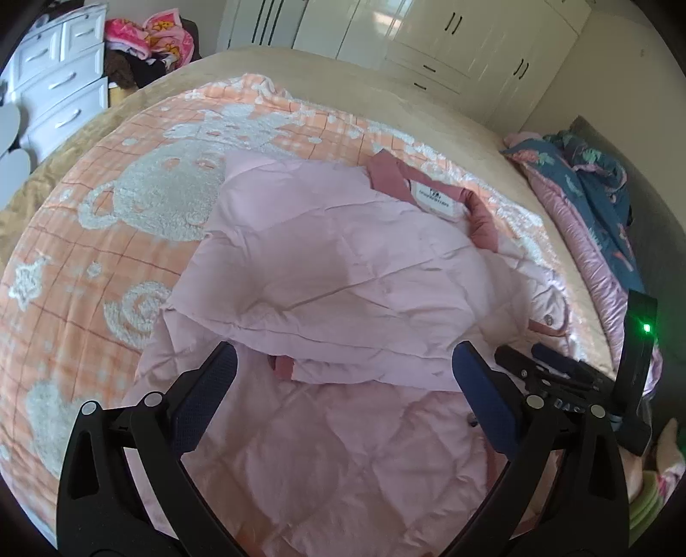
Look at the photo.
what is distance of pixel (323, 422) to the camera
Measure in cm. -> About 15.7 centimetres.
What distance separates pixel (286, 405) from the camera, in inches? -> 6.2 inches from the camera.
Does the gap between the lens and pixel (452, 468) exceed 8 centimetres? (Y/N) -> Y
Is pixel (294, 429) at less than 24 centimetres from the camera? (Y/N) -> Y
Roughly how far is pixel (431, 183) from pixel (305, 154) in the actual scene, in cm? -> Estimated: 20.7 centimetres.
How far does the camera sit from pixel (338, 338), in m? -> Roughly 0.158 metres from the viewpoint.
